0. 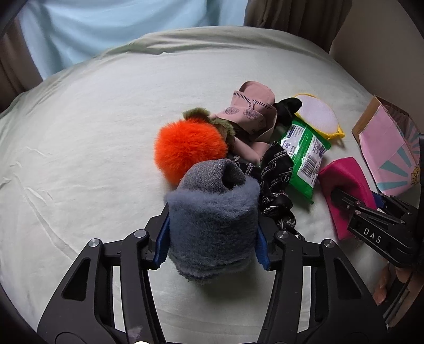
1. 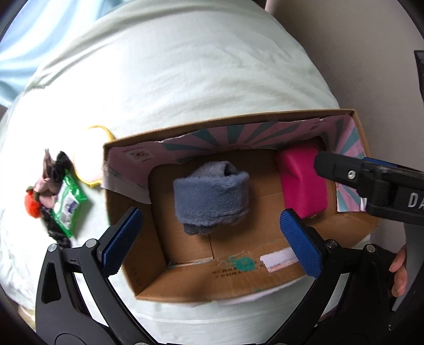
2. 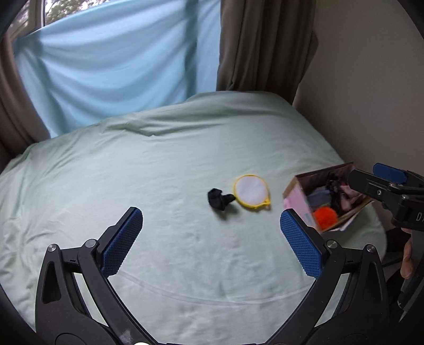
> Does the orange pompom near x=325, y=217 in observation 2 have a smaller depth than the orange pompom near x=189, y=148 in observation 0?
No
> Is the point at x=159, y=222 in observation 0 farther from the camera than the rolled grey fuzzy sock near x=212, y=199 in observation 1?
No
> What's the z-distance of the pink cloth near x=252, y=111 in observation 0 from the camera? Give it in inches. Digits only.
7
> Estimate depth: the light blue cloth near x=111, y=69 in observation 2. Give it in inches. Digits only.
24
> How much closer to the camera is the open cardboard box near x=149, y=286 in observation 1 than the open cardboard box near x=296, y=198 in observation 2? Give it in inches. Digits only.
9
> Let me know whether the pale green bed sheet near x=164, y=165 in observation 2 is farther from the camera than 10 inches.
Yes
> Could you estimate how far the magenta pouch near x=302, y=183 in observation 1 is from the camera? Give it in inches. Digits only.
7
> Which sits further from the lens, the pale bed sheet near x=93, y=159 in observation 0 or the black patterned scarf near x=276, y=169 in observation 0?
pale bed sheet
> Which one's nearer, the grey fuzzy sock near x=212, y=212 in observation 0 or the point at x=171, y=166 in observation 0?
grey fuzzy sock near x=212, y=212 in observation 0
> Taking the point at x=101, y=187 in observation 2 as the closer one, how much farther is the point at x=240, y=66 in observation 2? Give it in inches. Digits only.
10
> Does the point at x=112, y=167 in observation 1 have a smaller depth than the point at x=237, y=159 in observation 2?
Yes
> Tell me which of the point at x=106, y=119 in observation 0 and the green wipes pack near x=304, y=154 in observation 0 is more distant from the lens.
point at x=106, y=119 in observation 0
